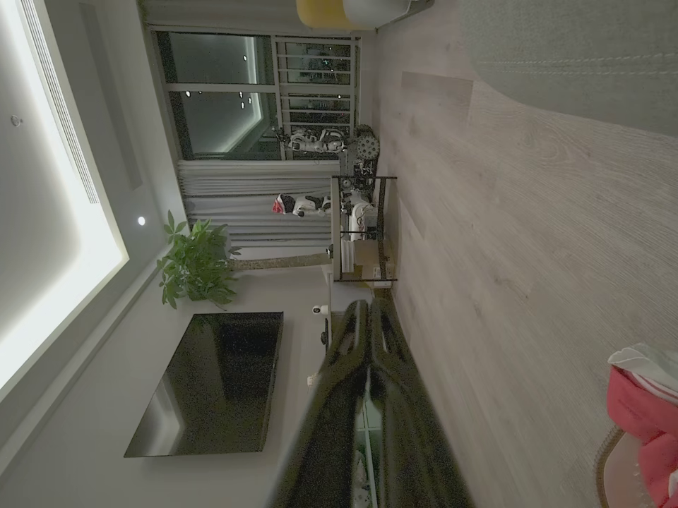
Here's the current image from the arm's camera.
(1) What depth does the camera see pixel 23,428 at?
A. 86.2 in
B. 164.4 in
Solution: A
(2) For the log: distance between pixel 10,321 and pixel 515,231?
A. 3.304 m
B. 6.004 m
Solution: A
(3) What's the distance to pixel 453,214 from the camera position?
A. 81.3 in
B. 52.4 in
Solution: B
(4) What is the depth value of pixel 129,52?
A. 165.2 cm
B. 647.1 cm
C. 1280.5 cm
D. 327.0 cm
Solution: D
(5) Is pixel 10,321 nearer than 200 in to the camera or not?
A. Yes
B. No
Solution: A
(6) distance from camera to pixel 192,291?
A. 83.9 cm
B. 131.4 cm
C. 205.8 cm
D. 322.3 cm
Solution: D
